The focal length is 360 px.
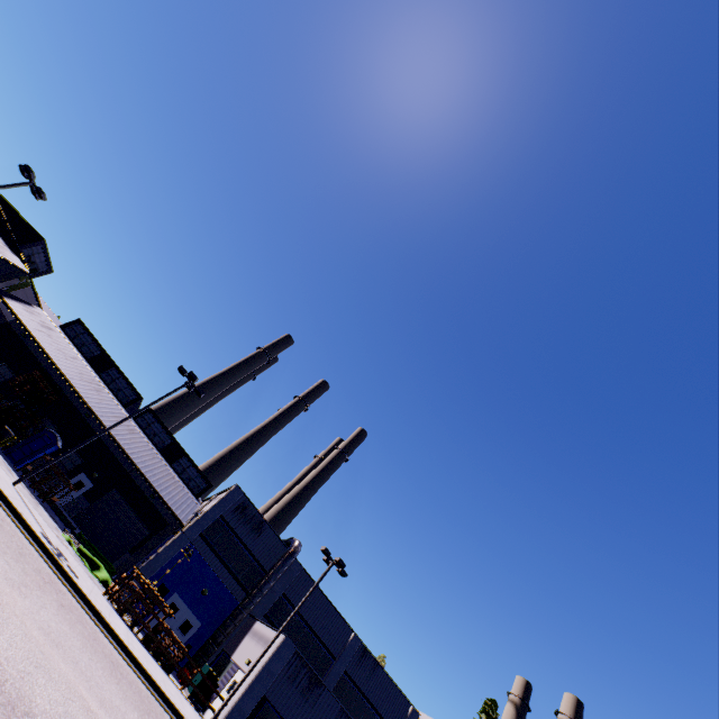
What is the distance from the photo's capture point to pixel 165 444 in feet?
125

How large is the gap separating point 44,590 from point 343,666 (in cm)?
2648

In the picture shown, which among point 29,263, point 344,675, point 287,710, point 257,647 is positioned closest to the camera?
point 287,710

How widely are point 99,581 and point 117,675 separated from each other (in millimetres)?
12958

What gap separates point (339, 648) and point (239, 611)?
959 centimetres

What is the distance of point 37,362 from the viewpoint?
32.6 meters

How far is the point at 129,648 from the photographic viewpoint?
14.4 m

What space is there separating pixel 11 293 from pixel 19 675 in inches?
1389

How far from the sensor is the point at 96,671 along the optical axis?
9961mm

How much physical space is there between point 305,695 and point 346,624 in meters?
10.8

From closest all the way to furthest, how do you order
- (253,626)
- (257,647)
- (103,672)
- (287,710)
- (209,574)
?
(103,672) < (287,710) < (257,647) < (253,626) < (209,574)

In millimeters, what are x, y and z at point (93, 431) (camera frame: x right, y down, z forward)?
(-24181, 6595, 32719)

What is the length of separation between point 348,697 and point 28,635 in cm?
3028

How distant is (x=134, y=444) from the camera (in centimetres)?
3095

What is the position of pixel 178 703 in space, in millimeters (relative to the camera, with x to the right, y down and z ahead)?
(-7708, 14629, 15273)

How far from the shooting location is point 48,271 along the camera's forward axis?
35.0 m

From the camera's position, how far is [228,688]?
2088cm

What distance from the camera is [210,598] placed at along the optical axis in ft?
86.8

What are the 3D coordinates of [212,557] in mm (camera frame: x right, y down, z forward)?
(-11215, 15168, 27500)

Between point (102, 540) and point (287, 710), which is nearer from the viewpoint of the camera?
point (287, 710)

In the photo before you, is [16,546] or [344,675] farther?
[344,675]

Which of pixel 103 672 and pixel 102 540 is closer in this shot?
pixel 103 672

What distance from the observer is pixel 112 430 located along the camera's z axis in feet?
94.8
